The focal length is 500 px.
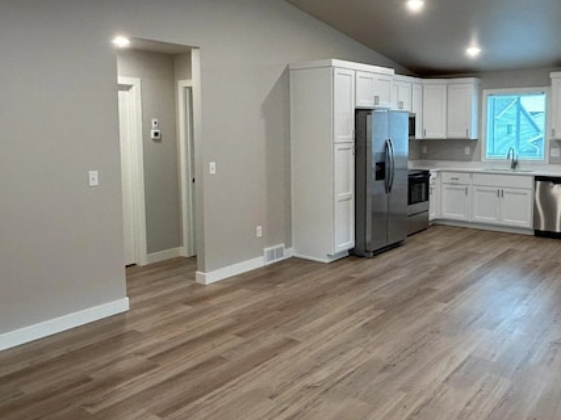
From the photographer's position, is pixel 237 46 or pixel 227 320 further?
pixel 237 46

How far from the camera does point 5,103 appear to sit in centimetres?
358

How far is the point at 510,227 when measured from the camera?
23.2 feet

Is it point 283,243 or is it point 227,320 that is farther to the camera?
point 283,243

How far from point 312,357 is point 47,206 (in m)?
2.23

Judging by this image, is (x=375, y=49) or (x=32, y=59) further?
(x=375, y=49)

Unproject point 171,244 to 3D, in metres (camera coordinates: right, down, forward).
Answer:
(-1.31, 0.41, 6.23)

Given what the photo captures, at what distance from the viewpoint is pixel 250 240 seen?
549 cm

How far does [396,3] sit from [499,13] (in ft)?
3.74

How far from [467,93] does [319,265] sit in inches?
154

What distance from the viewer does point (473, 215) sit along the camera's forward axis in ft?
24.2

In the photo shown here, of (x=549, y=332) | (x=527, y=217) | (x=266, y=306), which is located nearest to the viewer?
(x=549, y=332)

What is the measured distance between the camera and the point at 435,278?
16.6 ft

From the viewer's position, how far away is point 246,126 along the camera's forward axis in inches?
208

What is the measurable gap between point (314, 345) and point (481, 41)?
4641 mm

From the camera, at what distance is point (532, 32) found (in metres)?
5.59

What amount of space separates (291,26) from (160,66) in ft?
5.14

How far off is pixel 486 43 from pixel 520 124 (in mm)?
1759

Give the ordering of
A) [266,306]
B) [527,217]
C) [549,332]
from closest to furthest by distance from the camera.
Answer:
[549,332], [266,306], [527,217]

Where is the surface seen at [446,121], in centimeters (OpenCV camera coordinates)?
(266, -142, 772)

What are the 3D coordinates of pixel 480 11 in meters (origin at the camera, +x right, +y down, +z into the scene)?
(2.17, -2.16, 5.12)

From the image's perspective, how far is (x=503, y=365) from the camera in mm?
3221

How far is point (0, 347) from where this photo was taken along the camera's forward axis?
374 cm
